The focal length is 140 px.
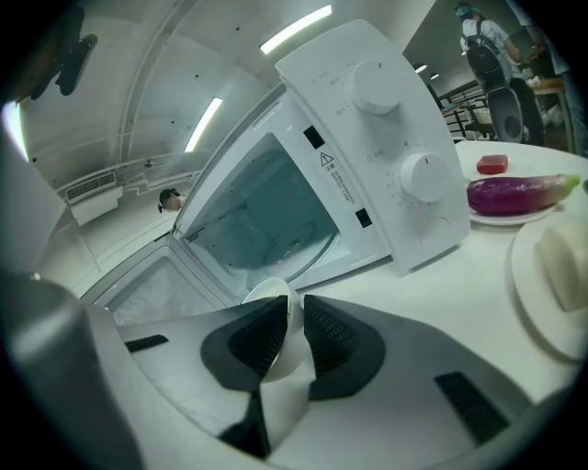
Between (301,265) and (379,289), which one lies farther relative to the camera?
(301,265)

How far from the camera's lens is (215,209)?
0.989 feet

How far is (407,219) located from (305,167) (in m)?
0.11

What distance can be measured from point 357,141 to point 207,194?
202 mm

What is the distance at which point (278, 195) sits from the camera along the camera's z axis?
43.8 centimetres

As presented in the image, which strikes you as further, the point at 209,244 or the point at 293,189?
the point at 293,189

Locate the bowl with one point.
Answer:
(294, 361)

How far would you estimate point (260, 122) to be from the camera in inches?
4.93

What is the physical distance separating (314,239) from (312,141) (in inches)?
7.53

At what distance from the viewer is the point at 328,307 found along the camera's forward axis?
0.08 m

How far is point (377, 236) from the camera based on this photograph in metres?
0.15

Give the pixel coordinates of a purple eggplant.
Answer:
(516, 194)

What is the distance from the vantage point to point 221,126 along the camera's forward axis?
2902 millimetres

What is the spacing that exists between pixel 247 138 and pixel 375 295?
0.782 feet

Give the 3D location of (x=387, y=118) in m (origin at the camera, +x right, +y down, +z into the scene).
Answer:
(0.067, -0.082, 0.075)

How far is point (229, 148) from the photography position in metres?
0.14

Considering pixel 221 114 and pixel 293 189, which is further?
pixel 221 114

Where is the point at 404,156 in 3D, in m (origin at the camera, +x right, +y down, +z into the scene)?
(0.084, -0.057, 0.084)

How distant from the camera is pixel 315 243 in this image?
0.26 meters
